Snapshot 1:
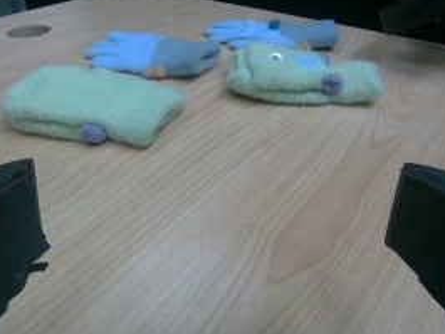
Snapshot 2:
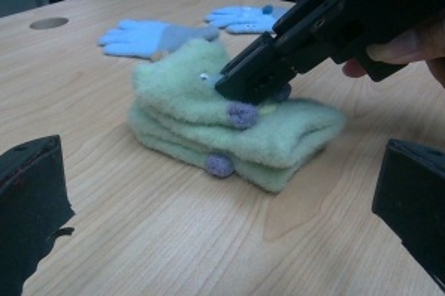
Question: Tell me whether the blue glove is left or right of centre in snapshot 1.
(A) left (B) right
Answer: (A)

